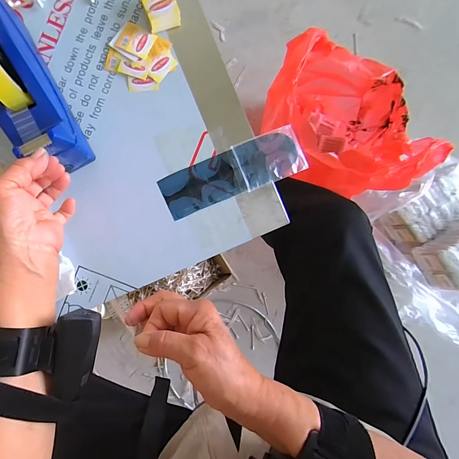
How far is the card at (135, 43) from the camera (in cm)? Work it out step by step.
Opposite edges: (119, 33), (150, 49)
Real size: about 4.7 cm
Apparent size = sqrt((150 - 119)^2 + (49 - 33)^2) = 35 px
Focal length: about 280 px
Distance = focal length * real size / apparent size = 280 * 4.7 / 35 = 37.6 cm
